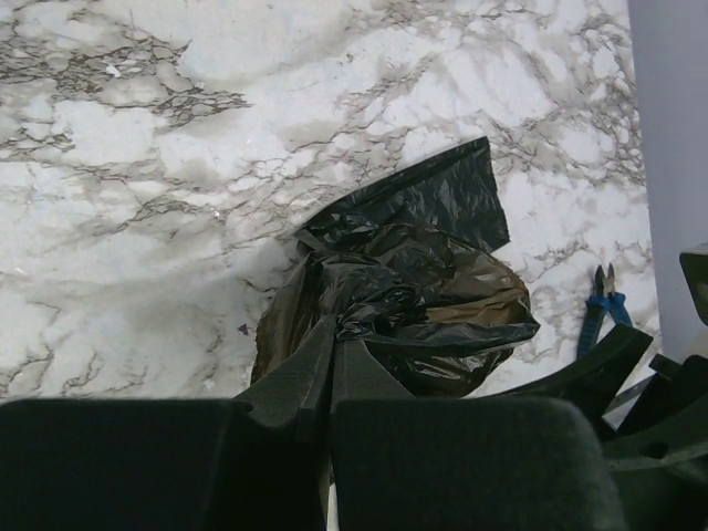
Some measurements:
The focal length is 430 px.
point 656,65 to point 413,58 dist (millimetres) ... 413
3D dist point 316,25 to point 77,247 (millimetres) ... 251
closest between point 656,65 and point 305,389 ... point 305,389
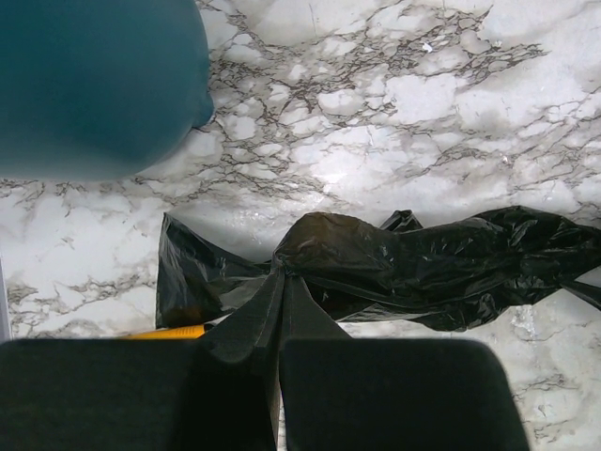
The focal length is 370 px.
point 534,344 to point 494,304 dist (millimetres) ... 54
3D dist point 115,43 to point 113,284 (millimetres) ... 249
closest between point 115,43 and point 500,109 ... point 115,43
